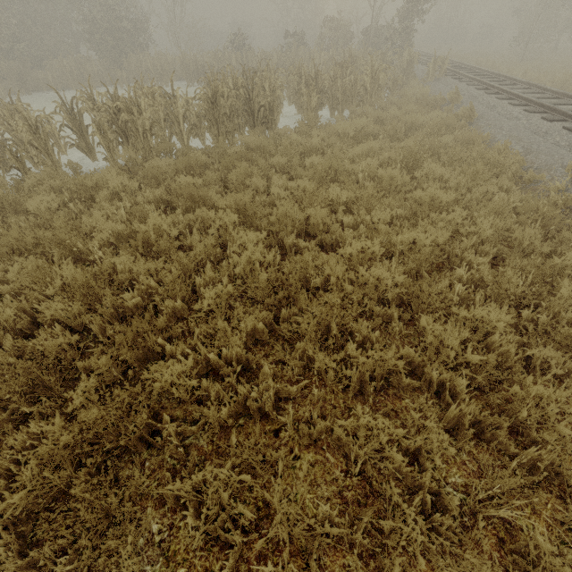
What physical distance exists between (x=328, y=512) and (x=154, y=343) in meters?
2.24

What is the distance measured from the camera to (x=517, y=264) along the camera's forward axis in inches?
145

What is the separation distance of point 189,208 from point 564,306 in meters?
6.01

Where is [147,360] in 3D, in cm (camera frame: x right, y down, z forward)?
(-162, 88, 335)

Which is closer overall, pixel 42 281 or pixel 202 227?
pixel 42 281

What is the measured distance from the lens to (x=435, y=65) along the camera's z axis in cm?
1429

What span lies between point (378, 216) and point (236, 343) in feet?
11.0

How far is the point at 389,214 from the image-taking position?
488 cm

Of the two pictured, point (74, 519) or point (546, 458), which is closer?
point (74, 519)

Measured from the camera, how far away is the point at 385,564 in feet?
6.84

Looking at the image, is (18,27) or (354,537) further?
(18,27)

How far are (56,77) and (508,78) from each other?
2713cm

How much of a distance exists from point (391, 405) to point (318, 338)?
1006mm

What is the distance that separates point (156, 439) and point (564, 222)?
21.6ft

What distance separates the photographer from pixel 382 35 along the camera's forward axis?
70.7ft

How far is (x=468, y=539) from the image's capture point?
2.17 meters

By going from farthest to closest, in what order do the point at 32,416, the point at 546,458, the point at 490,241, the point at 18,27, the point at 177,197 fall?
the point at 18,27
the point at 177,197
the point at 490,241
the point at 32,416
the point at 546,458

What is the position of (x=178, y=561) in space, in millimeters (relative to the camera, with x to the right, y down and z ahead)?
(-801, 2051, 2127)

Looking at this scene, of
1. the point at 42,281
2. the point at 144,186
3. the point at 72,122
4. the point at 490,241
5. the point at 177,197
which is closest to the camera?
the point at 42,281

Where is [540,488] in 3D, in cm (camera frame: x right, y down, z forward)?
(212, 169, 239)

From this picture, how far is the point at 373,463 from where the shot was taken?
2.56 m

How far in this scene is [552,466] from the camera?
2.33 meters

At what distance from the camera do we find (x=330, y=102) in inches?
458
